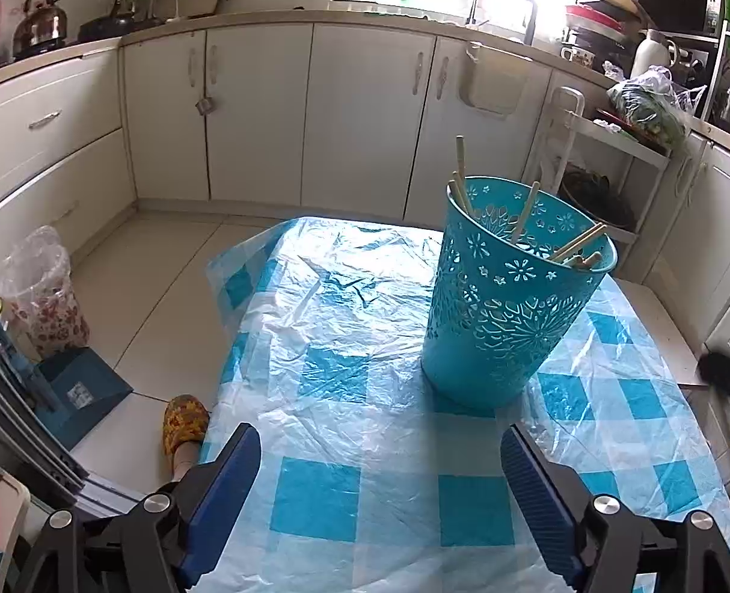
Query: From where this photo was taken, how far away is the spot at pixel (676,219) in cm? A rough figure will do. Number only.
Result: 76
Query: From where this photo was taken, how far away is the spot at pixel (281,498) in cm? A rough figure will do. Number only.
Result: 21
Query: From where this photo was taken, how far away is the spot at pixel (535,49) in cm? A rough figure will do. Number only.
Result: 86
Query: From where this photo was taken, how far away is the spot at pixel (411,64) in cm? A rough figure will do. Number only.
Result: 96
